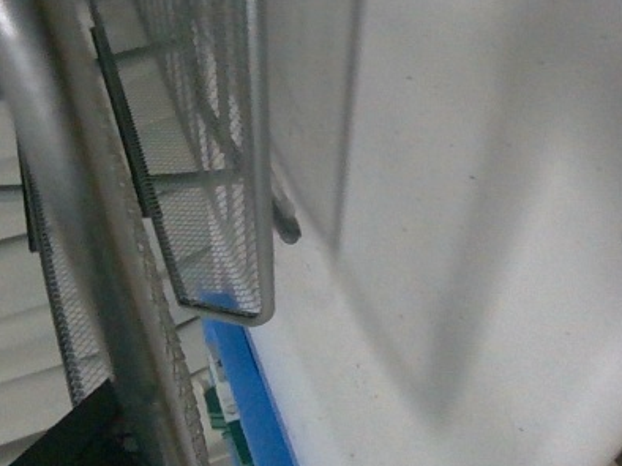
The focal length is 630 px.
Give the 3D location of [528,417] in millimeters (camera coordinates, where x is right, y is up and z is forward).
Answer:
(62, -53, 177)

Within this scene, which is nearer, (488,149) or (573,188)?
(573,188)

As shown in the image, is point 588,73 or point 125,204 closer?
point 125,204

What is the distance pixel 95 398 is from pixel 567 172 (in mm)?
102

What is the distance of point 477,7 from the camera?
5.79 inches

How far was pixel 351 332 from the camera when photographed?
0.299 m

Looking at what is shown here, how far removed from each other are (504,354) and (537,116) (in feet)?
0.240

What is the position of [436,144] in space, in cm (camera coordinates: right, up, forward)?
(3.7, 2.6, 18.2)

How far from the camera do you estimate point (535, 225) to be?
0.148 metres

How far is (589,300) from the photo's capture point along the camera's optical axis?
0.452ft

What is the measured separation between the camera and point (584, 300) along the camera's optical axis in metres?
0.139

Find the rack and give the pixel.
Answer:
(51, 138)

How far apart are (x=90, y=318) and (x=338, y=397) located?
0.288 m

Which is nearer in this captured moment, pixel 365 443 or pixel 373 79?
pixel 373 79

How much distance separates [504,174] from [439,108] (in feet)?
0.105

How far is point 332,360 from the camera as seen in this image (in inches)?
13.46

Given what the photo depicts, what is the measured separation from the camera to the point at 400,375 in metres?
0.256

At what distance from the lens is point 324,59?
244 mm
